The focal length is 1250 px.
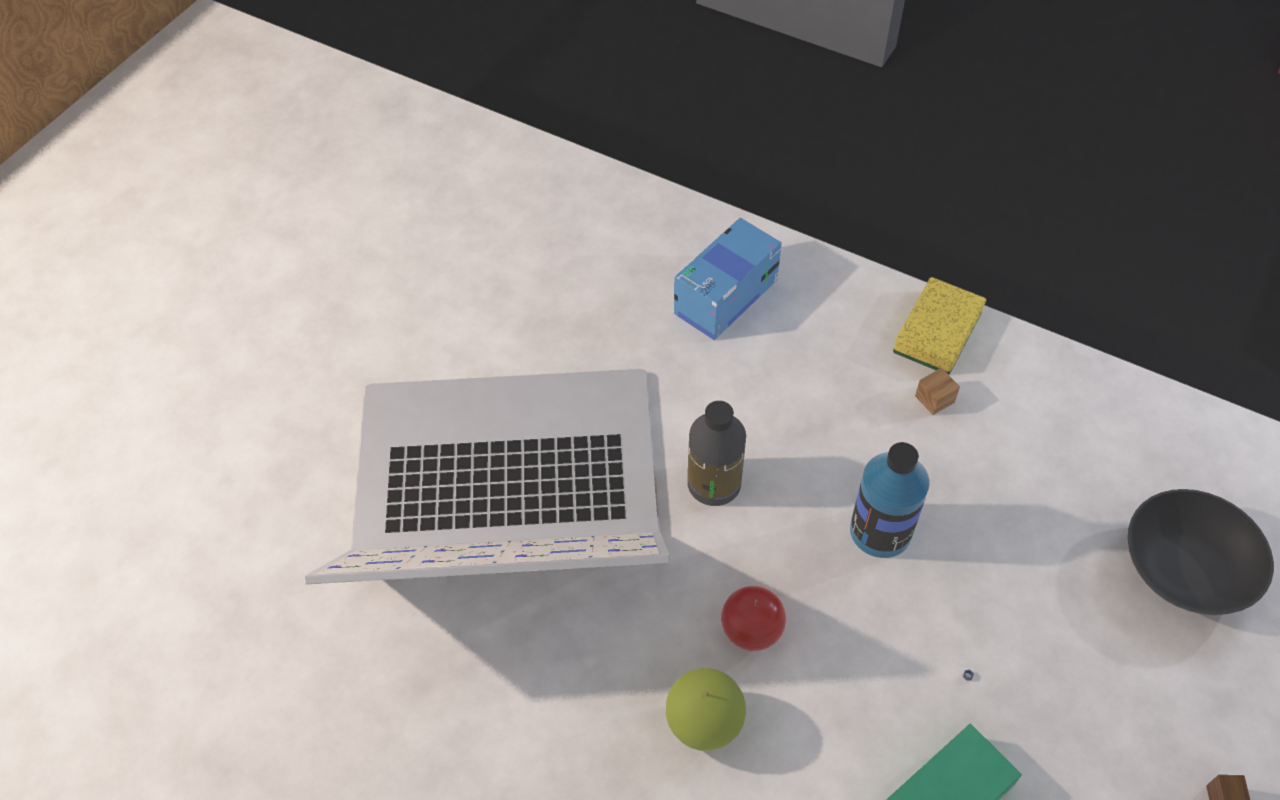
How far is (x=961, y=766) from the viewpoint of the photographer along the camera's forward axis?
1186 millimetres

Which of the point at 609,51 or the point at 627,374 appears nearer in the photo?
the point at 627,374

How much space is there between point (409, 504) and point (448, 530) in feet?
0.185

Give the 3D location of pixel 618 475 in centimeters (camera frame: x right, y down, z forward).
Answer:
(-2.4, 8.5, 140.2)

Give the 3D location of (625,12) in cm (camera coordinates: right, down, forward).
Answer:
(-3.3, -88.9, 286.6)

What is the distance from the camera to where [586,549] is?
1226 mm

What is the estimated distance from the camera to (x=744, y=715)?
3.956 ft

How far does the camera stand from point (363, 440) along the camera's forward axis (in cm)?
143.3

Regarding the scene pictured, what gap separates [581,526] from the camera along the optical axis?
1365mm

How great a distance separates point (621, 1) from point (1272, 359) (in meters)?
1.588

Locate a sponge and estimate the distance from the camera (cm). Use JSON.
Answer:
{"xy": [939, 325], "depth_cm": 149.8}

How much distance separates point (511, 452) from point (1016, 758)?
62.4 cm

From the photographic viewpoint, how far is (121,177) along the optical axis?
5.567 feet

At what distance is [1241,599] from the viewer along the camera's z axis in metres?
1.297

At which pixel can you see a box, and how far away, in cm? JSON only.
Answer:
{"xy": [726, 278], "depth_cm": 148.7}

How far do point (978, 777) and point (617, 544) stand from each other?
0.409 metres

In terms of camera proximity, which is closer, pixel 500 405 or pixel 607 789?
pixel 607 789

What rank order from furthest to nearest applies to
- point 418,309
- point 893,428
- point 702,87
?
point 702,87 → point 418,309 → point 893,428

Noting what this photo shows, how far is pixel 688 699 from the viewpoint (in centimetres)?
119.0
